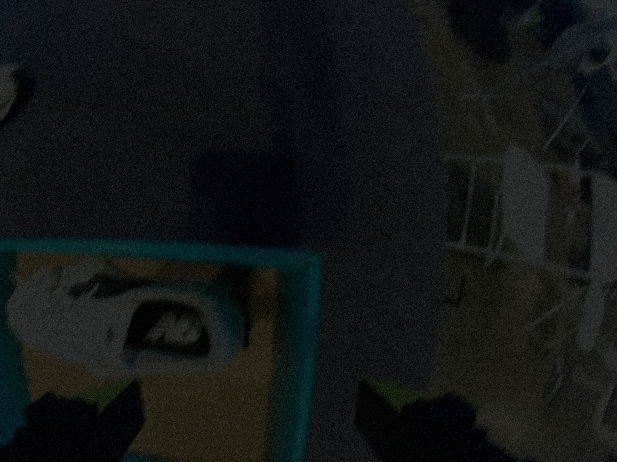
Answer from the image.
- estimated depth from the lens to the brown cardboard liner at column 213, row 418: 11.9 in
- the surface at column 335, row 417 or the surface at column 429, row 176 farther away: the surface at column 429, row 176
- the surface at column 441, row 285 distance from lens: 15.6 in
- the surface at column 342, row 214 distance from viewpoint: 14.4 in
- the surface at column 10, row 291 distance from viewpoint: 9.4 in
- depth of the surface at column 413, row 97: 16.1 in
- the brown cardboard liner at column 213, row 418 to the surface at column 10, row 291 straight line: 12.8 in
